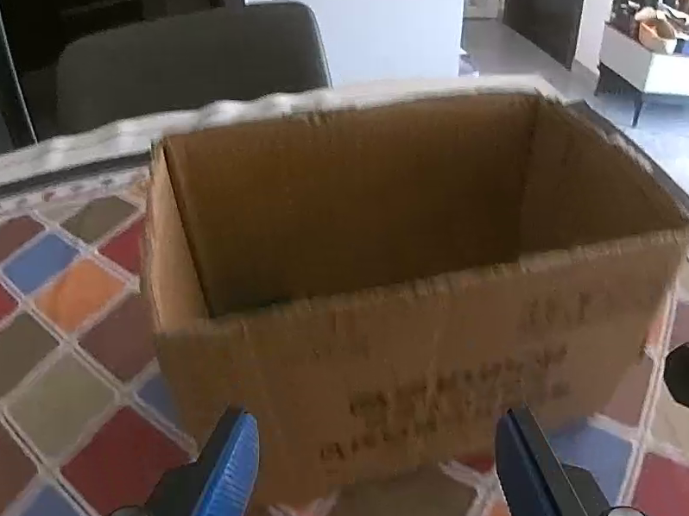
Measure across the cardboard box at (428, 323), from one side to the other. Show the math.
Physical size ≈ 19.4 cm
Opposite edges: (394, 104), (450, 457)
Size in the image = √((450 − 394)² + (457 − 104)²) = 357 px
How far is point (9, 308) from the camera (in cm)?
37.0
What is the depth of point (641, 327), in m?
0.236
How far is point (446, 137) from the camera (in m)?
0.302
